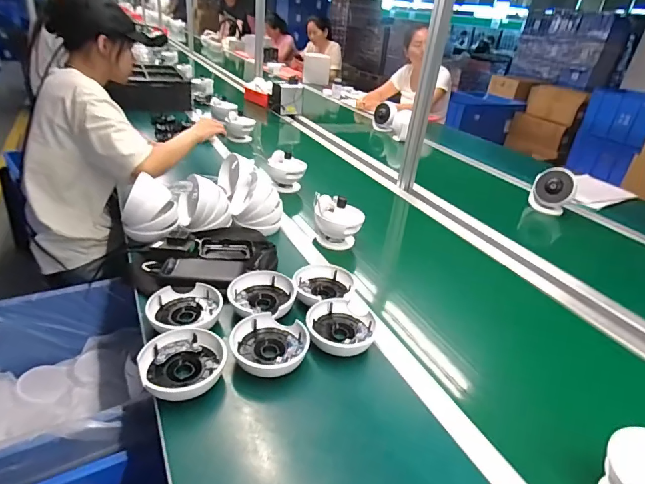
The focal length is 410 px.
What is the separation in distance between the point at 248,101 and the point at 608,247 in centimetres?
178.3

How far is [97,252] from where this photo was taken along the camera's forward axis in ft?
3.711

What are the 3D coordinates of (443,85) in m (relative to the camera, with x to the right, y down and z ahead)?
(0.669, -0.864, 2.245)

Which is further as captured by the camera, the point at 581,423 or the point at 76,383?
the point at 76,383

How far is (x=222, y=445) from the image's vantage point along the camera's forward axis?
0.507 meters

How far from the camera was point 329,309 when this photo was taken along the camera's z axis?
0.716m

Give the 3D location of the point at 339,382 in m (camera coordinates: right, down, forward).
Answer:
(0.026, 0.211, 0.612)

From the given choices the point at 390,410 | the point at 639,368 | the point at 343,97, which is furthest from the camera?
the point at 343,97

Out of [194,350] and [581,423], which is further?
[581,423]

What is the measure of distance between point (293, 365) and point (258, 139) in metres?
1.837

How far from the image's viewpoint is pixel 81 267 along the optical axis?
1133 mm

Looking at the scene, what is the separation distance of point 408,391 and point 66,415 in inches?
30.88

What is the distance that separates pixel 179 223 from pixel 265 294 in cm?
33.2

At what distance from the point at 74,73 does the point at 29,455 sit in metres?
0.917

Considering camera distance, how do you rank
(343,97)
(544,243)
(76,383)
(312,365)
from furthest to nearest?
1. (343,97)
2. (544,243)
3. (76,383)
4. (312,365)

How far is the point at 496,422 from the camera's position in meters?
0.881

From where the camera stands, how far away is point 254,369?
59.5 cm

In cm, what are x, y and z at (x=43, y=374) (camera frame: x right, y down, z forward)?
(-66.8, 31.7, 97.2)

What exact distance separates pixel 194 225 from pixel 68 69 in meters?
0.591

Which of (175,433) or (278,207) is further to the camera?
(278,207)

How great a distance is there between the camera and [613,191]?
138.0 cm

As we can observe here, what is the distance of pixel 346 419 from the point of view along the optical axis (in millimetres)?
556

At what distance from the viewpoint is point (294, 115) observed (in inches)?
77.24
